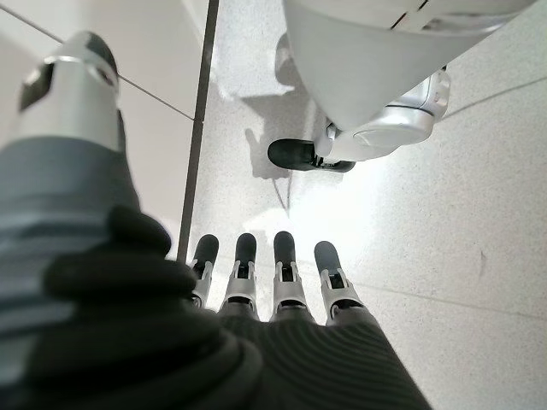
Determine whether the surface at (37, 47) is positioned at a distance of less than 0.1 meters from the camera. no
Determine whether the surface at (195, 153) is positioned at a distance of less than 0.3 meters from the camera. no
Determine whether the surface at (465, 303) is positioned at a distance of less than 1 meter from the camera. yes
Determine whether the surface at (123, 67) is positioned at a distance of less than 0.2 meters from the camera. no
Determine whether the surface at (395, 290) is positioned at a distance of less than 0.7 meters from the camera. yes
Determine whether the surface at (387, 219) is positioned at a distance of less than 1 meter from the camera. yes
